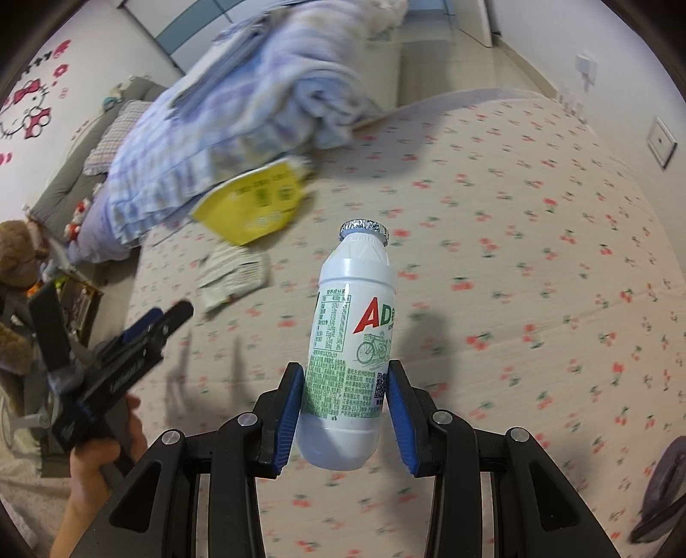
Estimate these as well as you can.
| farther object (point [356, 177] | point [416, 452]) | point [356, 177] |
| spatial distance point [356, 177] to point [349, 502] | 0.31 meters |
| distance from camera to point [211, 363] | 0.25 meters |
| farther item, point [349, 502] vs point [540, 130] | point [540, 130] |
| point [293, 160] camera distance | 0.27 meters |
